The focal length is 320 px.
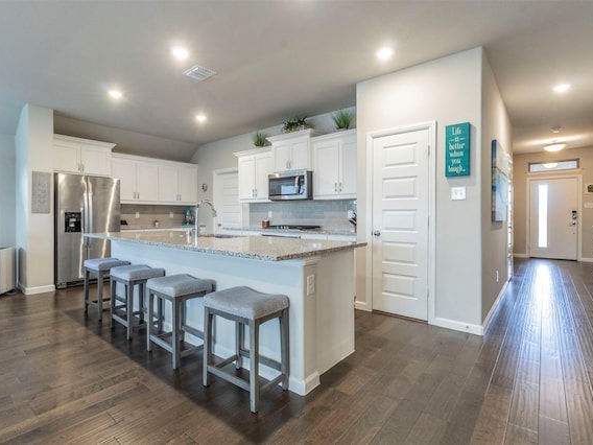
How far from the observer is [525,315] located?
3.73 m

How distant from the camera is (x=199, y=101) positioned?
14.5 feet

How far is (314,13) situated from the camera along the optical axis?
249 centimetres

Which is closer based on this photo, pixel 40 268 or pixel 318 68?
pixel 318 68

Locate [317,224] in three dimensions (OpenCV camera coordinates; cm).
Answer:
(34, 3, 528)

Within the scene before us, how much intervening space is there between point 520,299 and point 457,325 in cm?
188

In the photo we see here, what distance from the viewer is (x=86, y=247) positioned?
16.3ft

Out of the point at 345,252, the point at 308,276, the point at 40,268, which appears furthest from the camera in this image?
the point at 40,268

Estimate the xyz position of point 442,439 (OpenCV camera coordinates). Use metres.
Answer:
(0.73, 1.09, 1.67)

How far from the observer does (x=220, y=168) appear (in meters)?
6.72

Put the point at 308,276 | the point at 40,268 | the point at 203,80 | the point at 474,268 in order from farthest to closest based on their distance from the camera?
the point at 40,268
the point at 203,80
the point at 474,268
the point at 308,276

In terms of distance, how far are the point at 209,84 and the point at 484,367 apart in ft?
12.7

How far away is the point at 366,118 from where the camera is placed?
12.3 ft

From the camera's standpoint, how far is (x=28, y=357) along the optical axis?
2.48 meters

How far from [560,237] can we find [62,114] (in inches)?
419

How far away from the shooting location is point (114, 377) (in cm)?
221

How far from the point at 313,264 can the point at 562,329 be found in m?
2.85

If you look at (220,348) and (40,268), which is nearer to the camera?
(220,348)

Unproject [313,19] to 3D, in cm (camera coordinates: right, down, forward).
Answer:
(13, -160, 257)

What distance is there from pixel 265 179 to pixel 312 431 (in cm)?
426

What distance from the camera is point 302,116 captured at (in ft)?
16.8

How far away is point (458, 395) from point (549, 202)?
26.9ft

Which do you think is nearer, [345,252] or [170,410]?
[170,410]
